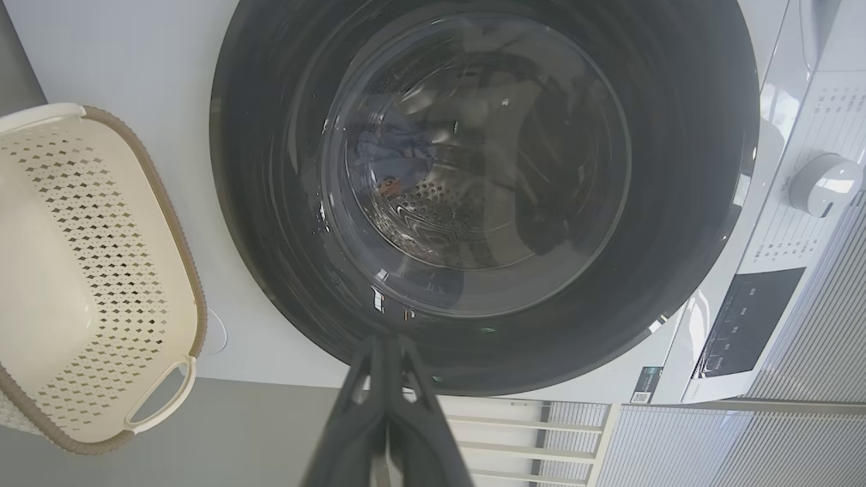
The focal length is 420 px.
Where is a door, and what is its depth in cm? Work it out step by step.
Pixel: (262, 144)
Endpoints: (216, 184), (734, 184)
Apparent span = 734 - 216 = 518 px
True span ≈ 44.2 cm
Depth = focal length · true span / apparent span = 420 · 44.2 / 518 = 35.8 cm
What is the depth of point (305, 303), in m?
0.445
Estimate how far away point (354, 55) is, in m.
0.358
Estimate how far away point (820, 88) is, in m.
0.313
